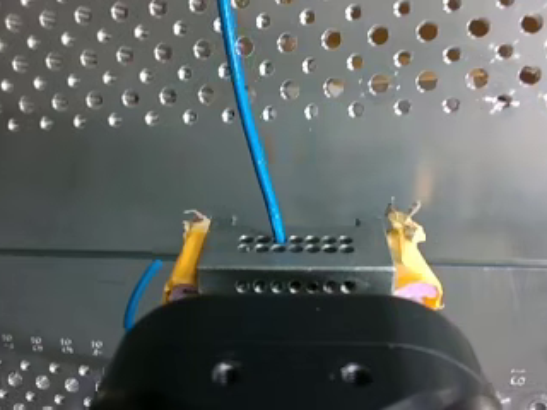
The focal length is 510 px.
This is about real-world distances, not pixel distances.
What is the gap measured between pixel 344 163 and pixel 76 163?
0.152 m

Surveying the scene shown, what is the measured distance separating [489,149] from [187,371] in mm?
201

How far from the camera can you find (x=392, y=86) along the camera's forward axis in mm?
241

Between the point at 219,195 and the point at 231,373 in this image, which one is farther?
the point at 219,195

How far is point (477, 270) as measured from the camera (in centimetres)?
24.4

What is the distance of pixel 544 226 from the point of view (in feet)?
0.761

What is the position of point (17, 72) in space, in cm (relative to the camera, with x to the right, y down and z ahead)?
(-14.1, -7.3, 29.5)

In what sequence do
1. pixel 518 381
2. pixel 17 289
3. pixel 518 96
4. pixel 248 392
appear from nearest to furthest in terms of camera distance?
pixel 248 392
pixel 518 96
pixel 518 381
pixel 17 289

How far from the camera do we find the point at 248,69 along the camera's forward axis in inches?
10.19

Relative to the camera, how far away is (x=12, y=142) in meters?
0.305

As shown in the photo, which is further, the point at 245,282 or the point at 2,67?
the point at 2,67

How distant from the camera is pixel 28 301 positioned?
1.061 feet

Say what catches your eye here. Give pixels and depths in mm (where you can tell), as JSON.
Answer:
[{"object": "grey connector", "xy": [298, 257], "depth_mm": 109}, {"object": "blue cable", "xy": [253, 128]}]

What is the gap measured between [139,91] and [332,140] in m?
0.106

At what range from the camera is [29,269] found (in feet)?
1.045

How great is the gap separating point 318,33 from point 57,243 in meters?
0.192

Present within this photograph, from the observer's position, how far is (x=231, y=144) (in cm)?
26.9

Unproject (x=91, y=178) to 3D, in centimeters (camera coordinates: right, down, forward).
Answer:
(-10.2, -1.5, 29.5)
